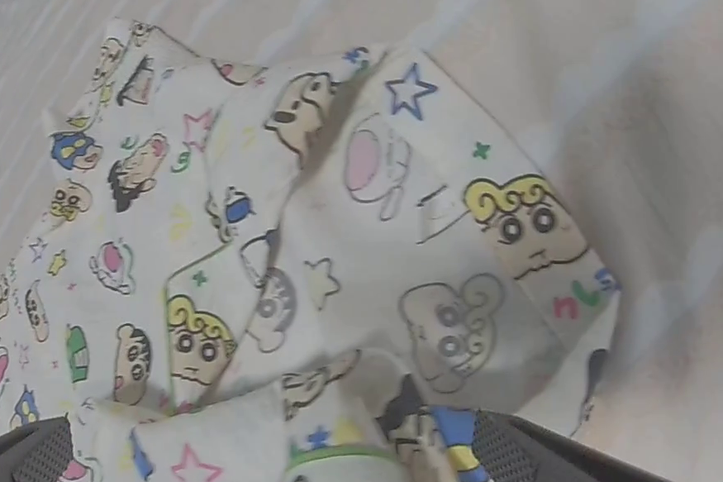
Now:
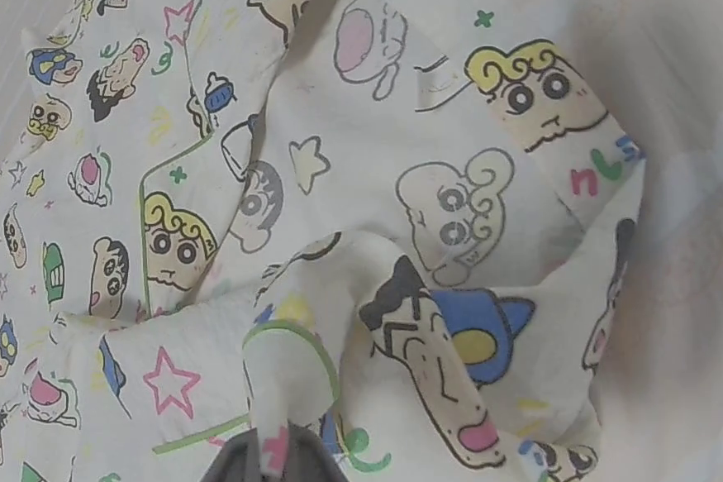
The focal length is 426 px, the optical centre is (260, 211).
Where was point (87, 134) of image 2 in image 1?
[108, 221]
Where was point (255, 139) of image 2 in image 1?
[271, 250]
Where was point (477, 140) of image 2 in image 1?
[472, 265]
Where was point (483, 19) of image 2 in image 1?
[481, 151]
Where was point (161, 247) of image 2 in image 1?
[185, 346]
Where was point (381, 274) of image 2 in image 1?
[389, 391]
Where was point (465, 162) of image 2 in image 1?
[461, 284]
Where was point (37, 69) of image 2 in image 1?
[59, 153]
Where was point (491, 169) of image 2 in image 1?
[483, 292]
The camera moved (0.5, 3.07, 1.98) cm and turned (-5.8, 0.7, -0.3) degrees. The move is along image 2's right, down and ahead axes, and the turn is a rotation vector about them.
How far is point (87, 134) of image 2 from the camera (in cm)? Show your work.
In image 1: (108, 221)
Lens distortion: too large to triangulate
Depth ≈ 28.3 cm
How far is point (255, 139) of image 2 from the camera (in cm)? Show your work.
In image 1: (271, 250)
Lens distortion: small
Corrected for the turn = (271, 250) rotated by (5.8, -0.7, 0.3) degrees = (266, 207)
Disparity in y = 207 − 139 = 68 px
Pixels from centre = 207 − 211 = -4 px
Depth = (focal length × move down − pixels from centre × move ahead) ÷ disparity = (426 × 3.07 − (-4) × 1.98) ÷ 68 = (1307.82 − (-7.92)) ÷ 68 = 1315.74 ÷ 68 = 19.3 cm
